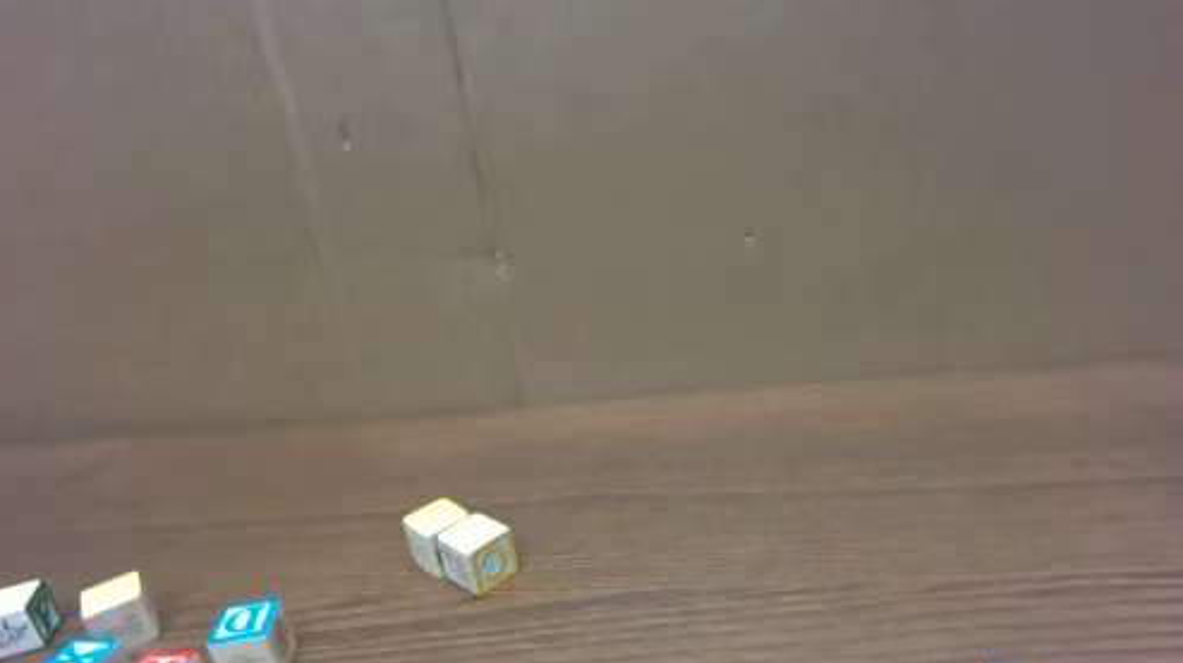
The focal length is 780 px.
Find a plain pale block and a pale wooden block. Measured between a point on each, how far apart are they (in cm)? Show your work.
Plain pale block: pixel (13, 618), depth ≈ 43.4 cm
Pale wooden block: pixel (477, 544), depth ≈ 42.4 cm
Gap across the image ≈ 26.8 cm
Depth gap = 43.4 - 42.4 = 1.0 cm
Straight-line distance = √(gap across the image² + depth gap²) = √(26.8² + 1.0²) = 26.8 cm
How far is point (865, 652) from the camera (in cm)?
34.9
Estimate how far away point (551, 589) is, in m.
0.43
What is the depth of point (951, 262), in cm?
56.5
